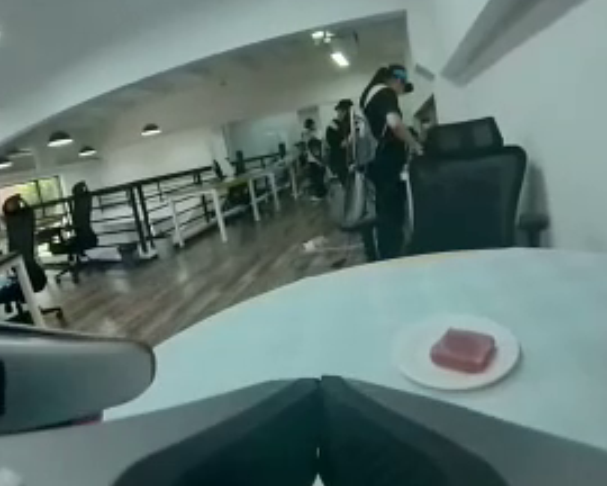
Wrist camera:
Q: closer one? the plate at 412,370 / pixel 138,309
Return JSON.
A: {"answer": "plate at 412,370"}
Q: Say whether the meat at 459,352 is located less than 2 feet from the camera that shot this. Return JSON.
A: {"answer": true}
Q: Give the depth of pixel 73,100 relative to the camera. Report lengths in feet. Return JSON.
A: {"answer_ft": 12.5}
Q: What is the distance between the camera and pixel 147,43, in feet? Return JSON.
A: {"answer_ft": 11.0}
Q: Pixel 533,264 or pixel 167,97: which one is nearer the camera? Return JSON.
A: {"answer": "pixel 533,264"}
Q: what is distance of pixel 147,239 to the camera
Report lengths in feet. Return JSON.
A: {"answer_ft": 14.6}
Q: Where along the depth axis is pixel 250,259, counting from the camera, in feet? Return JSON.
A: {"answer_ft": 11.4}
